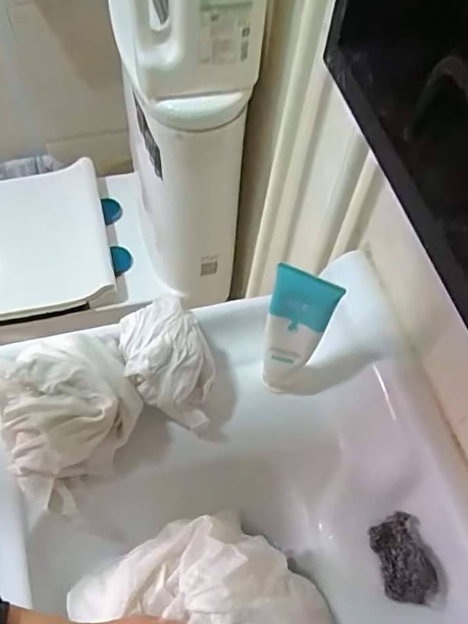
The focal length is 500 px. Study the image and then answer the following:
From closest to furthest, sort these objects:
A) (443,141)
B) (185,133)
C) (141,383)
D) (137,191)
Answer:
(443,141), (141,383), (185,133), (137,191)

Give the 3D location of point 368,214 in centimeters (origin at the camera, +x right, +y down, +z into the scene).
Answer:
(13.1, -8.3, 57.0)

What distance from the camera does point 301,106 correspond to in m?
0.652

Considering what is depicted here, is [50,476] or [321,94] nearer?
[50,476]

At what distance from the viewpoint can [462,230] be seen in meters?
0.283

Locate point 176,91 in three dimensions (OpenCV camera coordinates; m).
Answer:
(-0.078, -0.247, 0.707)

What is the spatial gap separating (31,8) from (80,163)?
27.4cm

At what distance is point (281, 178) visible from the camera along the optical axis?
0.741 meters

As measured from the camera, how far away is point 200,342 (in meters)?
0.522

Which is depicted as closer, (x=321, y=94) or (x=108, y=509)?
(x=108, y=509)

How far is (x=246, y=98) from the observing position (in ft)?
2.424

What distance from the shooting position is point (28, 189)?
1107 mm

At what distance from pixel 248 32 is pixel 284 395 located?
412 mm

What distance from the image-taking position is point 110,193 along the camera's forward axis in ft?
3.717

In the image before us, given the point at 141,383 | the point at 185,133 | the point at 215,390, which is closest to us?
the point at 141,383

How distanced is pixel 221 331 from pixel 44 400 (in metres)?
0.210

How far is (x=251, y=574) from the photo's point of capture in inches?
14.92

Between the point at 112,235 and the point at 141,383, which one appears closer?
the point at 141,383

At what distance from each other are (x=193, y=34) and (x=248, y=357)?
0.358 metres

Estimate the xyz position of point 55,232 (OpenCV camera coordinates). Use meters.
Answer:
(-0.397, -0.149, 1.152)

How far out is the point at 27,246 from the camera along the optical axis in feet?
3.883

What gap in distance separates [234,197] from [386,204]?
368 mm

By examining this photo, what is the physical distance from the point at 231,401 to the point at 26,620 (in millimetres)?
300
